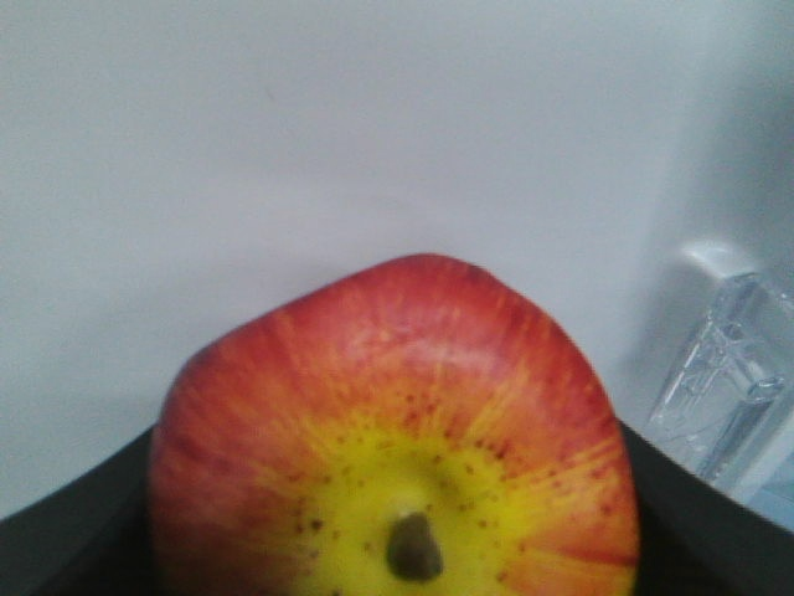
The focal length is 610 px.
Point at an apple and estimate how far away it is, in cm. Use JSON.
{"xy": [397, 435], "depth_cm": 7.8}
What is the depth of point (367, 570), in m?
0.076
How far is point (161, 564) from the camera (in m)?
0.062
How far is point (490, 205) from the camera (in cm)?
13.6
